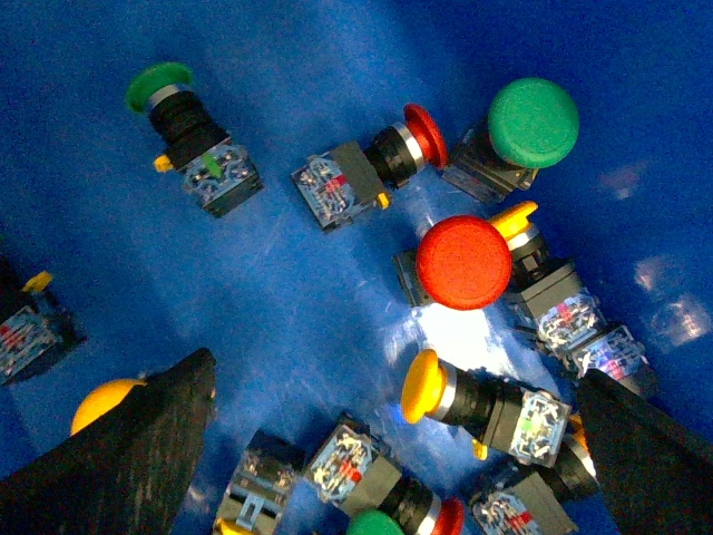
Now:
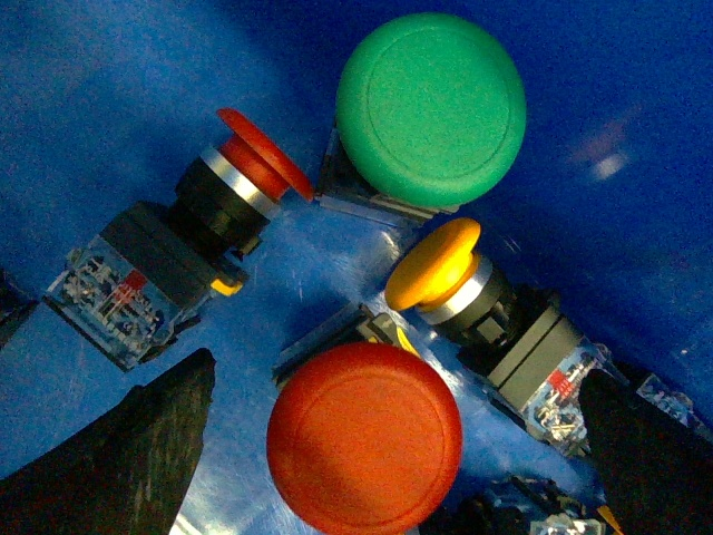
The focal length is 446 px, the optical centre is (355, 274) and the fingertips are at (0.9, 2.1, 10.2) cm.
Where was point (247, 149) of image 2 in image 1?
[421, 126]
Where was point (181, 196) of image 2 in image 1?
[376, 143]
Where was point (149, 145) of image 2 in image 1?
[353, 117]
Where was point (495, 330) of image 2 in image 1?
[532, 264]
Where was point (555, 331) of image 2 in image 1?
[567, 279]
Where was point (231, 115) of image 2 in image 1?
[416, 107]
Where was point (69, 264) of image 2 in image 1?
[308, 162]
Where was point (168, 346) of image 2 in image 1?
[337, 229]
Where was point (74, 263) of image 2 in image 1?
[311, 162]
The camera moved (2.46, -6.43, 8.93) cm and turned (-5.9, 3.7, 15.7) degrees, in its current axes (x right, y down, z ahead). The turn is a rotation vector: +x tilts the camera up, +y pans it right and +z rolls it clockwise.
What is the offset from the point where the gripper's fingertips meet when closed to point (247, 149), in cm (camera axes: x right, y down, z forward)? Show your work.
In image 1: (421, 126)
Lens distortion: small
Corrected for the turn = (421, 126) rotated by (5.9, -3.7, -15.7) degrees = (344, 65)
Shift in x = 344 - 247 = 97 px
Pixels from centre = 344 - 355 = -11 px
Depth = (focal length * move right - pixels from centre * move ahead) / shift = (446 * 2.46 - (-11) * 8.93) / 97 = (1097.16 - (-98.23)) / 97 = 1195.39 / 97 = 12.3 cm
Right of the camera = (x - centre x) * depth / focal length = (247 - 355) * 12.3 / 446 = -3.0 cm
Down from the camera = (y - centre y) * depth / focal length = (149 - 274) * 12.3 / 446 = -3.4 cm
Offset = (right, down, depth) - fingertips = (-3.0, -3.4, 12.3) - (0.9, 2.1, 10.2) = (-3.9, -5.5, 2.1) cm
Would closing now pinch that exact spot? no
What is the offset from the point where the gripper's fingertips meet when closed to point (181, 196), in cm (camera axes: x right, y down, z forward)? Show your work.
In image 1: (376, 143)
Lens distortion: small
Corrected for the turn = (376, 143) rotated by (5.9, -3.7, -15.7) degrees = (304, 95)
Shift in x = 304 - 181 = 123 px
Pixels from centre = 304 - 355 = -51 px
Depth = (focal length * move right - pixels from centre * move ahead) / shift = (446 * 2.46 - (-51) * 8.93) / 123 = (1097.16 - (-455.43)) / 123 = 1552.59 / 123 = 12.6 cm
Right of the camera = (x - centre x) * depth / focal length = (181 - 355) * 12.6 / 446 = -4.9 cm
Down from the camera = (y - centre y) * depth / focal length = (196 - 274) * 12.6 / 446 = -2.2 cm
Offset = (right, down, depth) - fingertips = (-4.9, -2.2, 12.6) - (0.9, 2.1, 10.2) = (-5.8, -4.3, 2.4) cm
Would closing now pinch that exact spot? no
